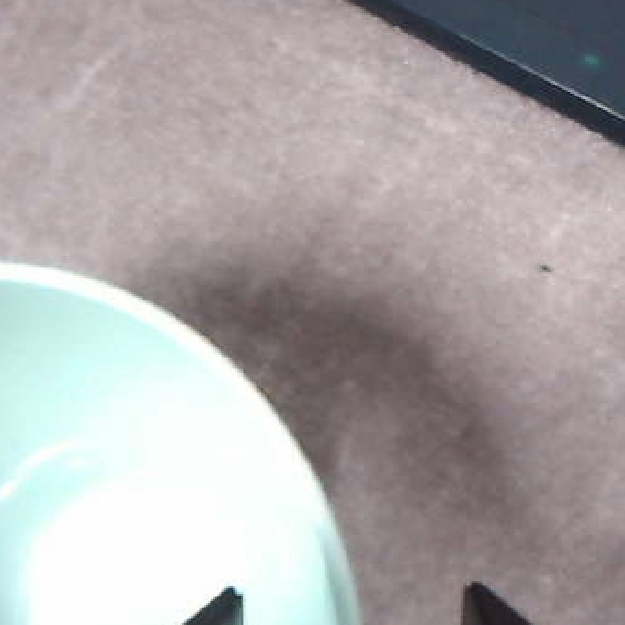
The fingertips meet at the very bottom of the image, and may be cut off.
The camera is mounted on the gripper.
### left or right to line up w/ the teal bowl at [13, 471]?
Left

### How far does the TCP still need to travel forward to reach the level of the teal bowl? A rough figure will do.
Approx. 5 centimetres

